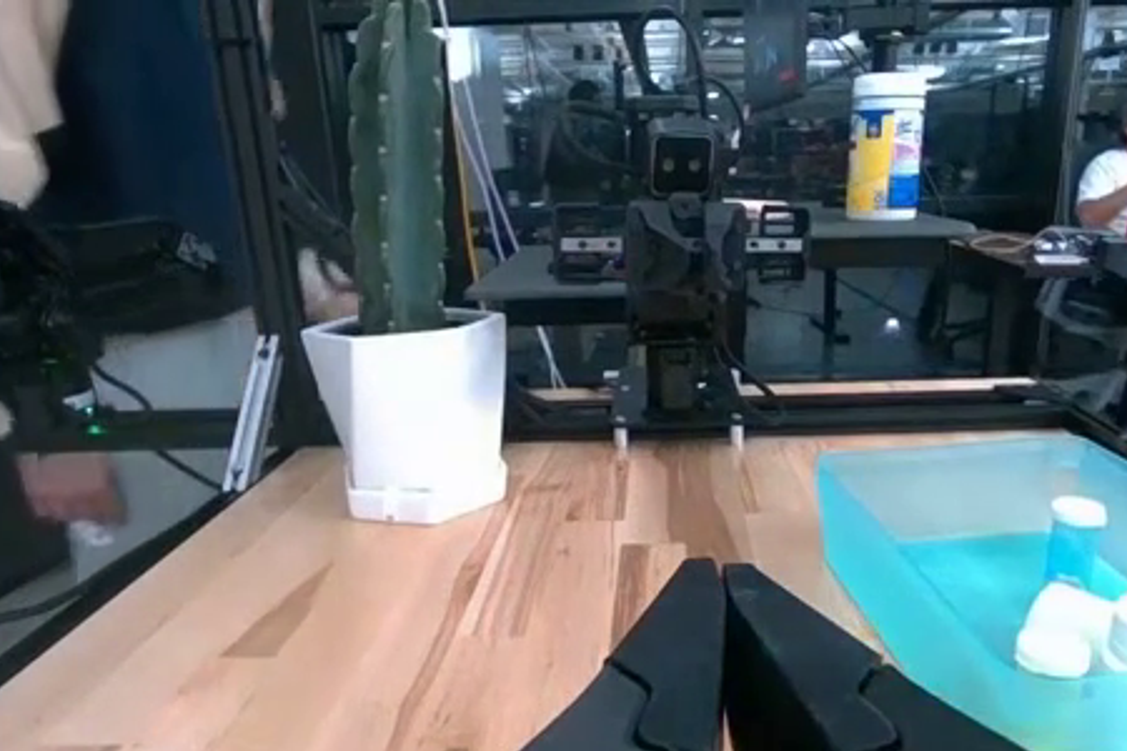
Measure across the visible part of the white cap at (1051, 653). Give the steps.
Physical size ~ 2.9 cm
Opposite edges: (1015, 653), (1090, 653)
Size in pixels = 1090 - 1015 = 75 px
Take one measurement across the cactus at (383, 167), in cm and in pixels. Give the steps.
Physical size ~ 6.1 cm
Opposite edges: (351, 167), (442, 167)
Size in pixels = 442 - 351 = 91 px
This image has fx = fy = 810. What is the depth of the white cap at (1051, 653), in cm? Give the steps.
Distance = focal length * physical size / size in pixels = 810 * 2.9 / 75 = 31.3 cm
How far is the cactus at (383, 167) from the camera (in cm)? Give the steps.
Distance = focal length * physical size / size in pixels = 810 * 6.1 / 91 = 54.3 cm
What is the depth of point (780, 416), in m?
0.800
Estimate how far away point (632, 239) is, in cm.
56.6
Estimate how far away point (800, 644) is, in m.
0.079
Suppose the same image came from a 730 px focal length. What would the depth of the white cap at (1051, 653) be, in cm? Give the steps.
Distance = focal length * physical size / size in pixels = 730 * 2.9 / 75 = 28.2 cm
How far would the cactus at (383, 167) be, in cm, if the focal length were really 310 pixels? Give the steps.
Distance = focal length * physical size / size in pixels = 310 * 6.1 / 91 = 20.8 cm
